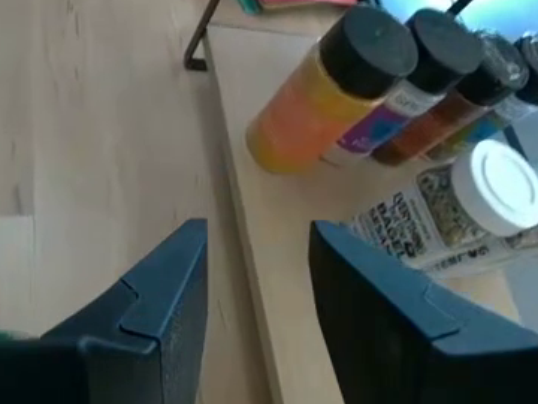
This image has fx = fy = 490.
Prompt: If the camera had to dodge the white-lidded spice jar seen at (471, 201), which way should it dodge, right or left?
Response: Left

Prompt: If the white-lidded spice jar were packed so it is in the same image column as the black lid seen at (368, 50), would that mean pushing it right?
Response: No

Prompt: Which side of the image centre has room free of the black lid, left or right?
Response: Left

